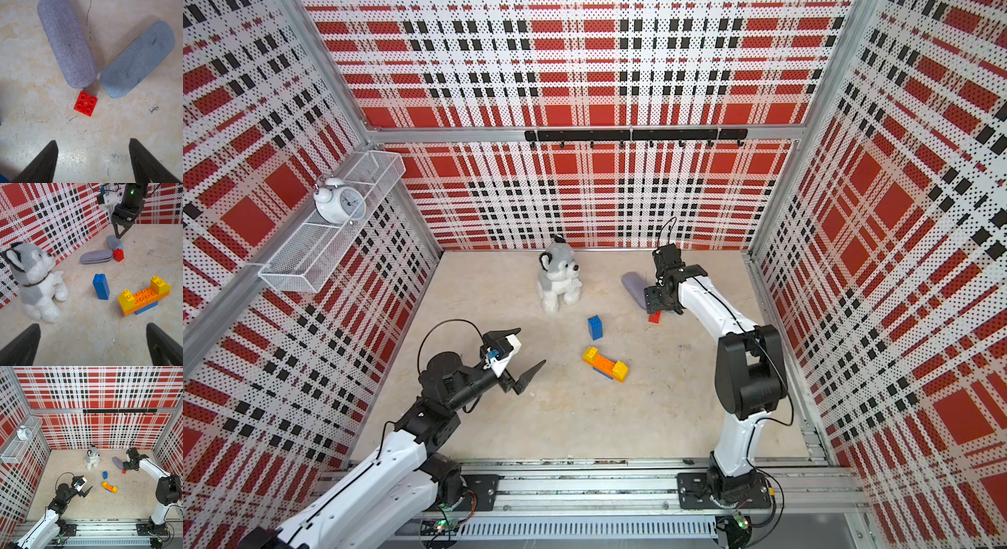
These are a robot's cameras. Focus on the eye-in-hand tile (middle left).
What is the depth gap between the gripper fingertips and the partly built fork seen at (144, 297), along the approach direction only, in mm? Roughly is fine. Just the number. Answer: 155
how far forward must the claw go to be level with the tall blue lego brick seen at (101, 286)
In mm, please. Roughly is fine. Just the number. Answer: 200
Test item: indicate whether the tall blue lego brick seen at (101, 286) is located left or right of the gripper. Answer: right
